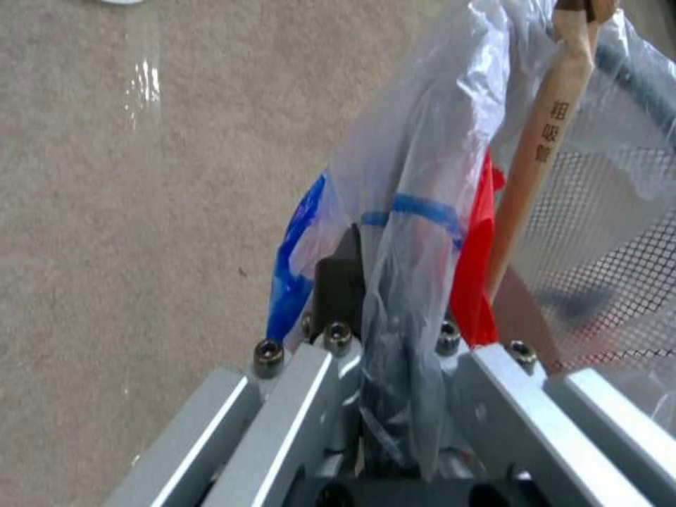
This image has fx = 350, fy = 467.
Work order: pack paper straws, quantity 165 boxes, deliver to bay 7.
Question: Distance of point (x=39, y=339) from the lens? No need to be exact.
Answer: 0.35 m.

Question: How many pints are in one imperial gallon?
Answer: 8 pints

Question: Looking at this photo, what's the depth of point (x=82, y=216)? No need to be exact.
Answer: 0.40 m.

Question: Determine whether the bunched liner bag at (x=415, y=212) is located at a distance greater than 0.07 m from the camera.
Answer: Yes.

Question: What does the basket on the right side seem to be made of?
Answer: It seems to be made of a mesh, like wire or netting.

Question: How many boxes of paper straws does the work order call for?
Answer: The work order calls for 165 boxes of paper straws.

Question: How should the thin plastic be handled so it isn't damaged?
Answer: Grip it gently and avoid tearing it

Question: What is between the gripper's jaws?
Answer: A clear plastic bag

